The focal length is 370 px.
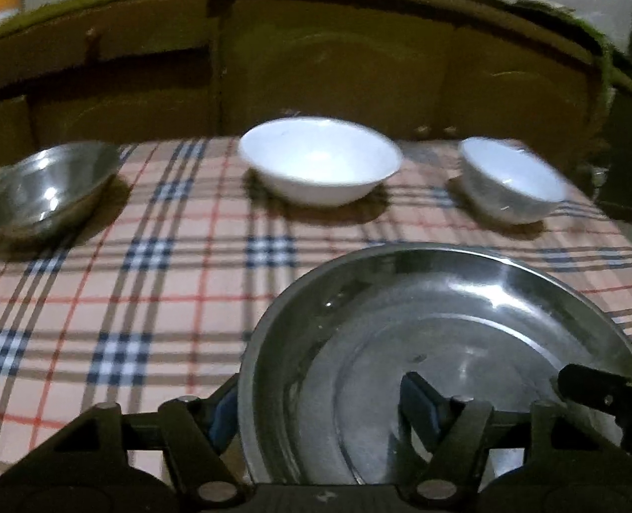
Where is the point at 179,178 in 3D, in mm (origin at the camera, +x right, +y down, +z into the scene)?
(-147, -87, 379)

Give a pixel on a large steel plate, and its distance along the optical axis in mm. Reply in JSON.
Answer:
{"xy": [455, 315], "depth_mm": 207}

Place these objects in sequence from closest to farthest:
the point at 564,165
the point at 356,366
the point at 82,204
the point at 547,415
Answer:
the point at 547,415 → the point at 356,366 → the point at 82,204 → the point at 564,165

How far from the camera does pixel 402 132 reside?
0.635m

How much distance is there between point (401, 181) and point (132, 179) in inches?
12.00

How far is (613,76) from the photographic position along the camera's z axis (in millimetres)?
532

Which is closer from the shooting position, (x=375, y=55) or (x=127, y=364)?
(x=127, y=364)

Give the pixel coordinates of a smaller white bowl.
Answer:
(509, 180)

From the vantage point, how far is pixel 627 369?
143 millimetres

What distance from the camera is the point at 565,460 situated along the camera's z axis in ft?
0.179

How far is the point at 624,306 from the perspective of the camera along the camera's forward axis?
0.937 feet

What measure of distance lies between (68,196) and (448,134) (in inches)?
24.24

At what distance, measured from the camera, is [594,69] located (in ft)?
1.717

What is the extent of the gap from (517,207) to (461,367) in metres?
0.220

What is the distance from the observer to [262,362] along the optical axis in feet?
0.463

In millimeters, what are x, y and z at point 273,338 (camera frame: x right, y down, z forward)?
(-18, 34, 154)

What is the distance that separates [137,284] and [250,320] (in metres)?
0.094

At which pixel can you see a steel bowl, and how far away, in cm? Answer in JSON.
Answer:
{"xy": [41, 195], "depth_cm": 31.8}

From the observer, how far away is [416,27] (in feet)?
1.695

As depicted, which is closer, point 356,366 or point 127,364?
point 356,366

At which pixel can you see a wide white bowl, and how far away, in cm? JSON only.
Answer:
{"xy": [320, 160], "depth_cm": 39.3}
